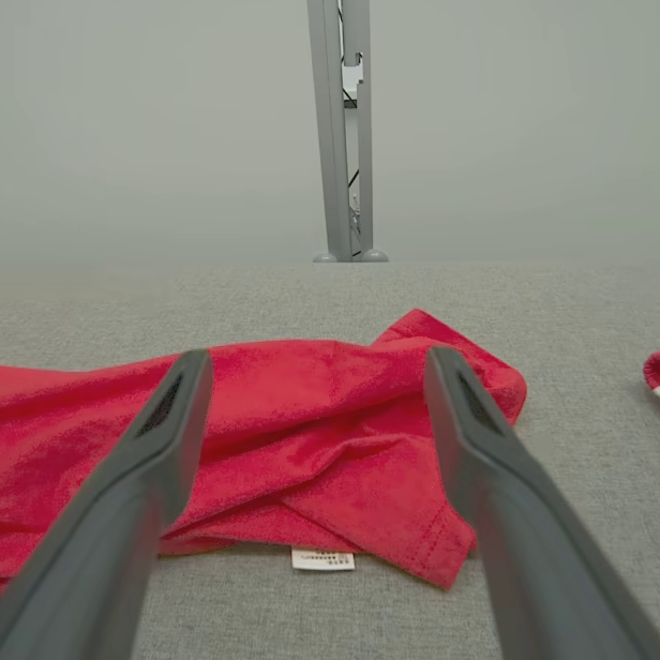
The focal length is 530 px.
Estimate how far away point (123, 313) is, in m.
0.408
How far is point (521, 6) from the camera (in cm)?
58.8
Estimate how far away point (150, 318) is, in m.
0.397
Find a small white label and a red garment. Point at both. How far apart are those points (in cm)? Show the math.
Small white label: pixel (324, 558), depth: about 21.5 cm
Red garment: pixel (55, 467), depth: about 22.7 cm
Offset in the image plane: about 12.0 cm
Depth offset = 22.7 - 21.5 = 1.2 cm
Distance = sqrt(offset in the image plane^2 + depth offset^2) = sqrt(12.0^2 + 1.2^2) = 12.1 cm
